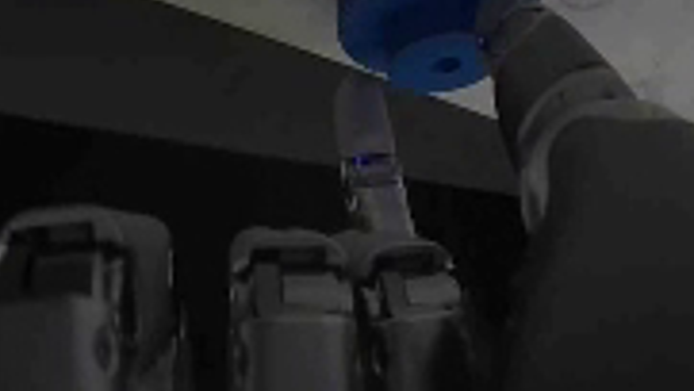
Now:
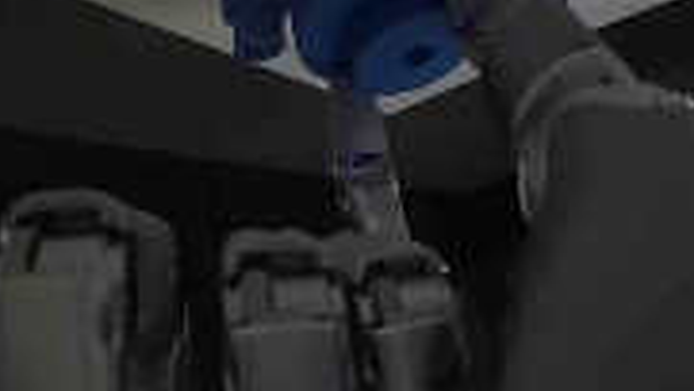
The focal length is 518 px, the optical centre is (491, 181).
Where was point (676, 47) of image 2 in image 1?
out of view
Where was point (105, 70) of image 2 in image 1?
[457, 144]
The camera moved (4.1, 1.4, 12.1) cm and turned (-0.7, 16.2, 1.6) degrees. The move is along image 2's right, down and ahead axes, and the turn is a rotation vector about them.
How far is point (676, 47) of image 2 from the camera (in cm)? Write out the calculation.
Same point in image 1: out of view, so can't triangulate
Estimated depth ~ 34.8 cm
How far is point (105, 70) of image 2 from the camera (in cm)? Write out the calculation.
Same point in image 1: (457, 144)
Lens distortion: too large to triangulate
Estimated depth ~ 15.9 cm
